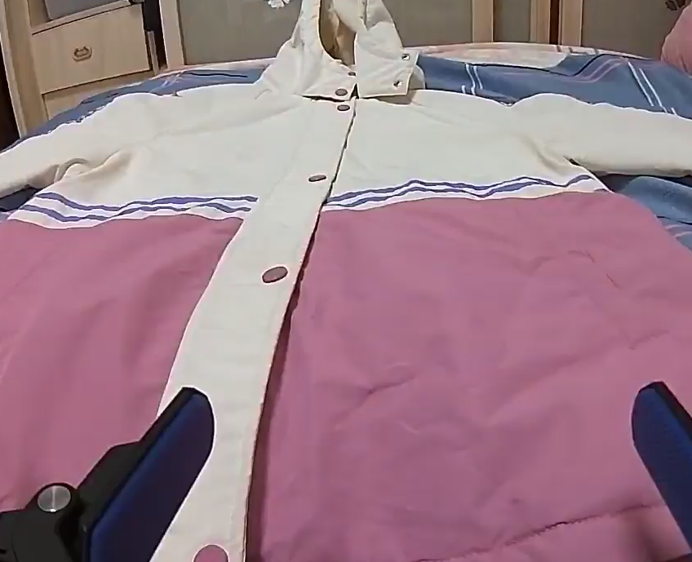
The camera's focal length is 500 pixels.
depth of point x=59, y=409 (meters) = 0.200
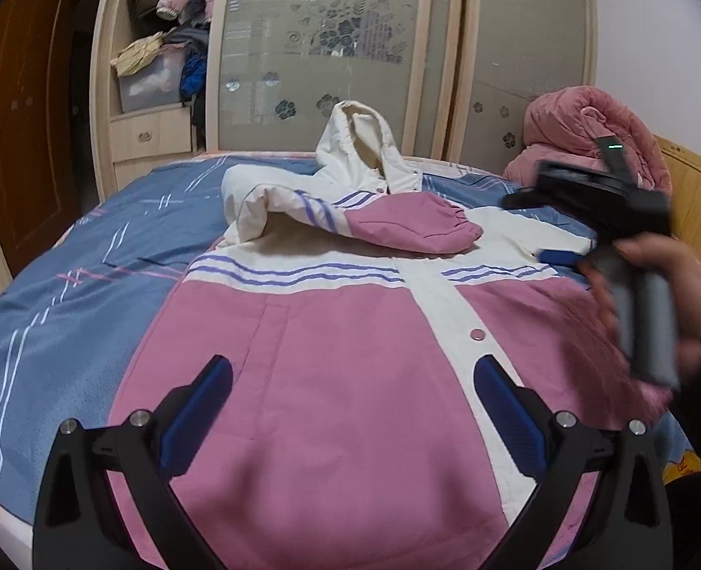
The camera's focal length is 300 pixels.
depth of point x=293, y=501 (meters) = 0.123
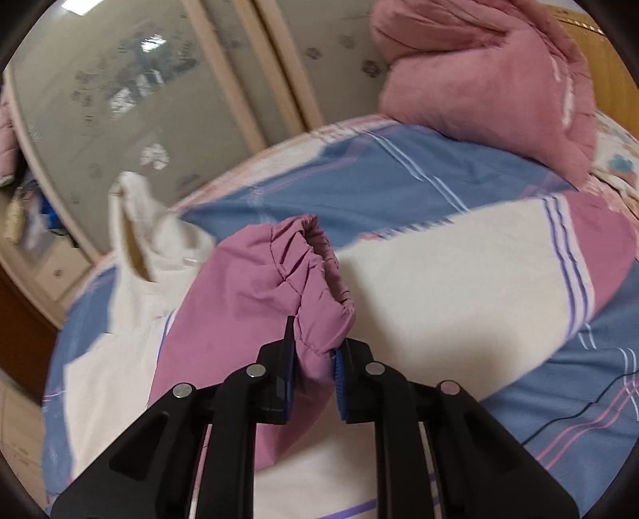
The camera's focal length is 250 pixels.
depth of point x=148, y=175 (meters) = 0.650
